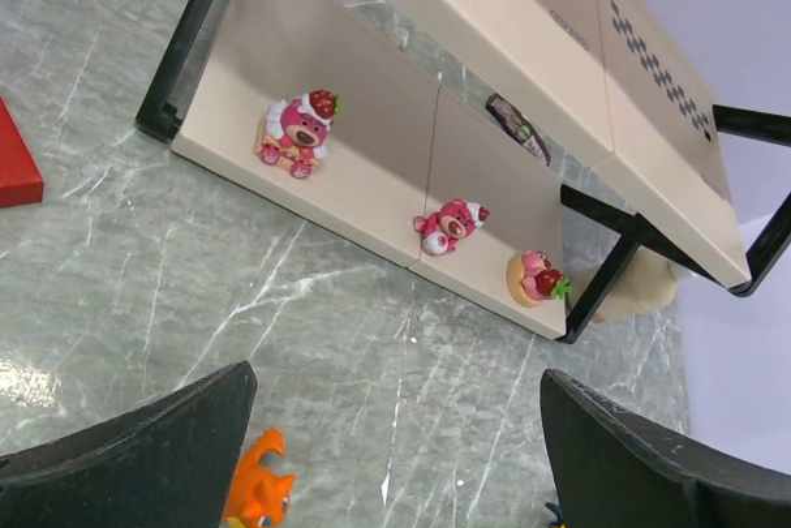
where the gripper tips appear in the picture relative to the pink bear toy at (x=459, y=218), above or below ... below
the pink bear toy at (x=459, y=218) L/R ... right
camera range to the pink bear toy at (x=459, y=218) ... 46.7 centimeters
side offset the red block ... 22.9 centimeters left
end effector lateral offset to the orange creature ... 8.9 centimeters left
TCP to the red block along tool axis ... 16.6 centimeters
